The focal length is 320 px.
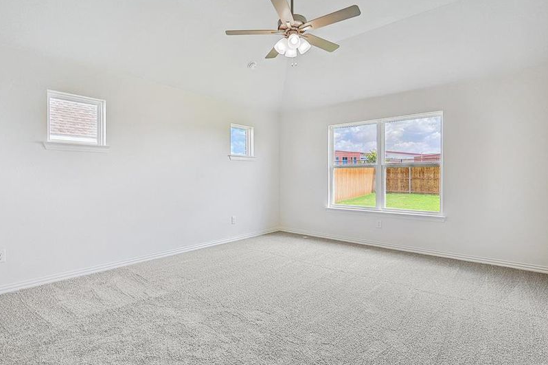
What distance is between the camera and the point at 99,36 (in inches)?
130

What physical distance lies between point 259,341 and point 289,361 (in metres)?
0.30

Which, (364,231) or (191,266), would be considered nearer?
(191,266)

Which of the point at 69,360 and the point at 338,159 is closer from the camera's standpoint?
the point at 69,360

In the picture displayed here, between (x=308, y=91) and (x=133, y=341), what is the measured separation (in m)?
4.53

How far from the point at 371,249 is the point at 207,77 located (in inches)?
141

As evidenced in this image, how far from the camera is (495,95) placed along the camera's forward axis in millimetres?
4104

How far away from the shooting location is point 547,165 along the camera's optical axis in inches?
150

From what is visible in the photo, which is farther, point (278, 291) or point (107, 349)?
point (278, 291)

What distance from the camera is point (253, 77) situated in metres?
4.97

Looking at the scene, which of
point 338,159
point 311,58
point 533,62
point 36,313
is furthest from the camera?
point 338,159

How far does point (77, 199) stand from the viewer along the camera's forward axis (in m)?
3.56

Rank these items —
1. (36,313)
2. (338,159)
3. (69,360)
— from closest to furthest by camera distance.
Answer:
(69,360) → (36,313) → (338,159)

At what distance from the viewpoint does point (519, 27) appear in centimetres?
345

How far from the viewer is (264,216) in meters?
6.12

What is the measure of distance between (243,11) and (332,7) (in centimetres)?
97

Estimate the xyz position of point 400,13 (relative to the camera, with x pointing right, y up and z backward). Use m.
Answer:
(1.41, 1.90, -3.57)

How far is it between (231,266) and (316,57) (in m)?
3.23

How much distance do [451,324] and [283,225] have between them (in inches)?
159

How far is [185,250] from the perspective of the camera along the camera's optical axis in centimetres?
472

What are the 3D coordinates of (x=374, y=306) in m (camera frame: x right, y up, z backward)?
(0.88, -1.09, -2.86)

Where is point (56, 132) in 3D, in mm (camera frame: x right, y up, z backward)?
(-2411, 556, -3412)

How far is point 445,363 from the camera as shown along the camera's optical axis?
202cm
